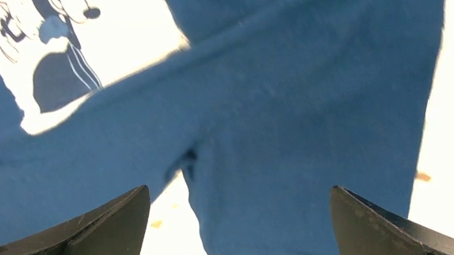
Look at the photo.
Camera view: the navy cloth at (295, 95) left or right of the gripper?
right

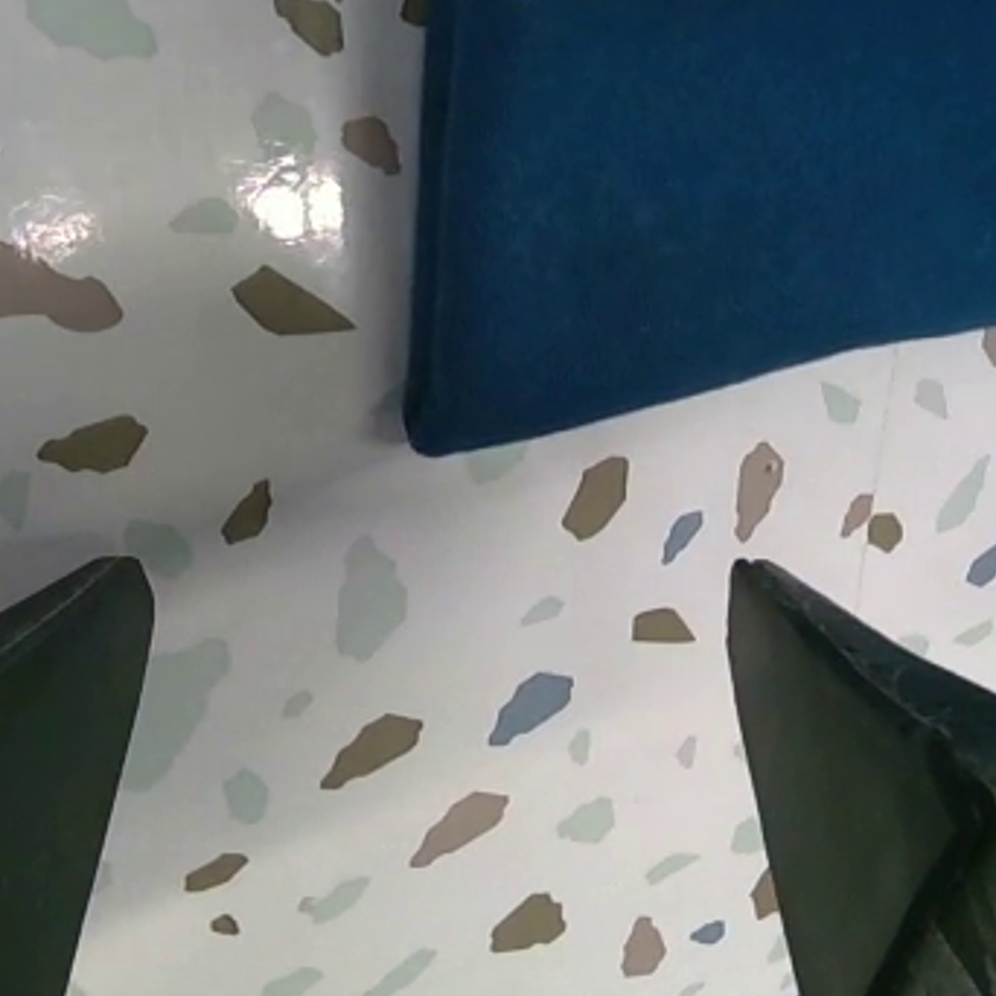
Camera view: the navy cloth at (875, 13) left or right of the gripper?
right

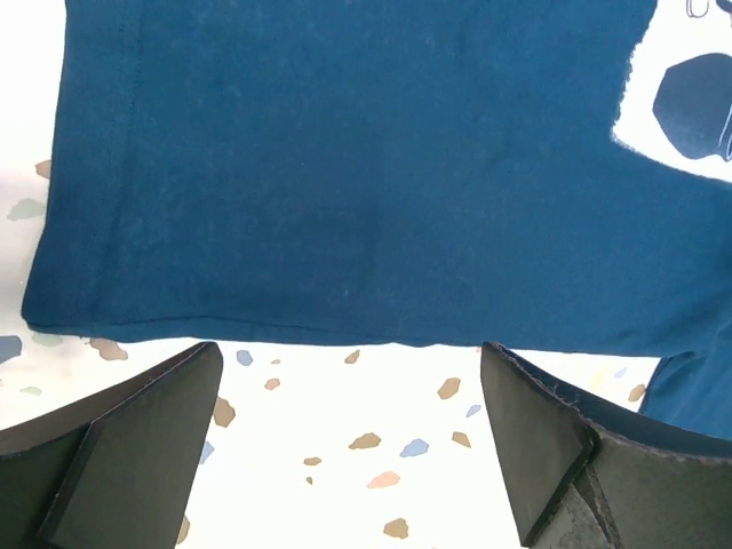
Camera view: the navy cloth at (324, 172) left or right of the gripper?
left

